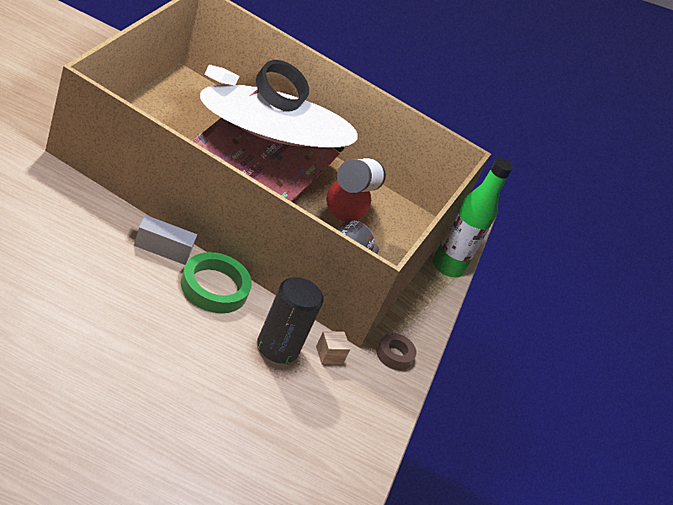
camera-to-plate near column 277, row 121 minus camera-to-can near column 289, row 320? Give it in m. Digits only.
0.28

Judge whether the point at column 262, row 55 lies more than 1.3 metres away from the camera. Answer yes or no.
yes

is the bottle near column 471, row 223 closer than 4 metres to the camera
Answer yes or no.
yes

